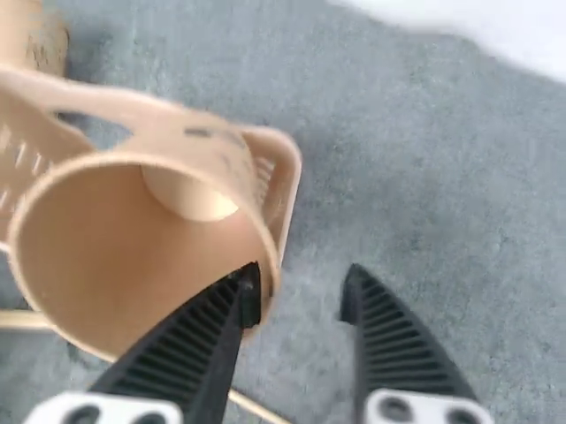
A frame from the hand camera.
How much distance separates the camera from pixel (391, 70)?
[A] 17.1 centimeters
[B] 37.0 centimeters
[B]
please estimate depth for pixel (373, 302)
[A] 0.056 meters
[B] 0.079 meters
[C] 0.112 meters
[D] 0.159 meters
[C]
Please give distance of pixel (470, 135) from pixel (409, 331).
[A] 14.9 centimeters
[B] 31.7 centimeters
[B]
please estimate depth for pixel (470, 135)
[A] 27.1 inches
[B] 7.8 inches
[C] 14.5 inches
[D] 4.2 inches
[C]
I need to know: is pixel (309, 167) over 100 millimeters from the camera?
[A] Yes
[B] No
[A]
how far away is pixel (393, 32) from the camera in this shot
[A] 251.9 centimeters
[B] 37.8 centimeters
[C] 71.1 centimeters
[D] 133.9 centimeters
[B]
